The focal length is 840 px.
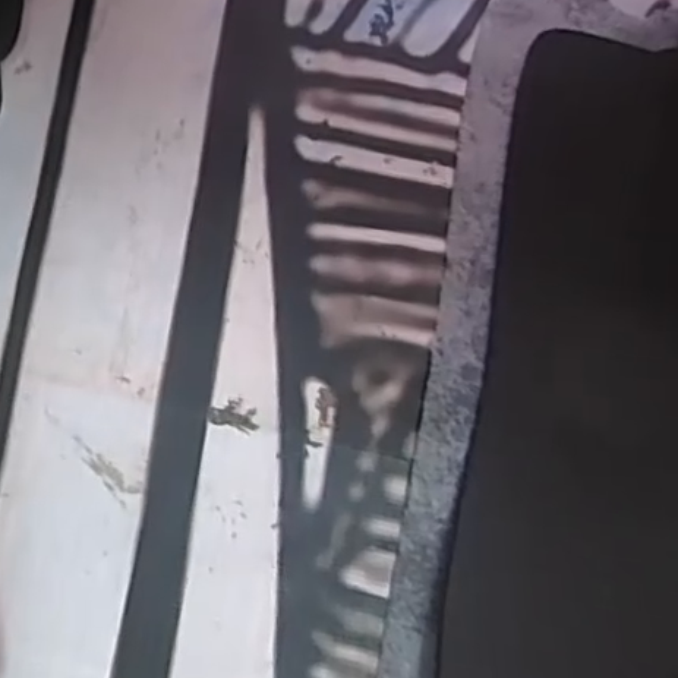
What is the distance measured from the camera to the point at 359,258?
238 mm

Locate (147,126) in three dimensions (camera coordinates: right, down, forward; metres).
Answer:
(-0.056, -0.062, 0.238)

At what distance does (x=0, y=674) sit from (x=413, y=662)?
0.346 feet

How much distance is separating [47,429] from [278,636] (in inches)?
3.21

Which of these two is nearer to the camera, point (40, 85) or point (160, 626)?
point (160, 626)

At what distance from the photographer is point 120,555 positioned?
0.715 feet

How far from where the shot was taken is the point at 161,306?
0.229m

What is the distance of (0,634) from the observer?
212 mm

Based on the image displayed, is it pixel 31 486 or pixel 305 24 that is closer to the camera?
pixel 31 486

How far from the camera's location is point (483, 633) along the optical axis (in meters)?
0.223

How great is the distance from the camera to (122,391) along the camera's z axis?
22.4 centimetres

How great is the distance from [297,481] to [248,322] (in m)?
0.045

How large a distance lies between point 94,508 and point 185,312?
2.28 inches

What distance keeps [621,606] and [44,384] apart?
0.533 ft

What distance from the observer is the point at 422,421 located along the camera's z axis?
9.04 inches

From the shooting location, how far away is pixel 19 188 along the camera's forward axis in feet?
0.760

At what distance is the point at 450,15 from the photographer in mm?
253

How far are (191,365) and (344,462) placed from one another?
0.049 m

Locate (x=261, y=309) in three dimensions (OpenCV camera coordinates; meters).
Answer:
(-0.022, -0.008, 0.233)

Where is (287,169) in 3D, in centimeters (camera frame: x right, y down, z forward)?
(-1.5, -4.9, 24.1)
